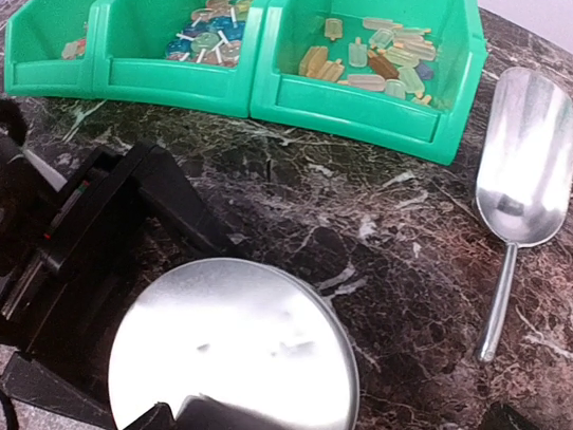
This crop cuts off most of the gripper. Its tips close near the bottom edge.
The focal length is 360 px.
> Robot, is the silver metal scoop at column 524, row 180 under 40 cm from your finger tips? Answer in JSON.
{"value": true}
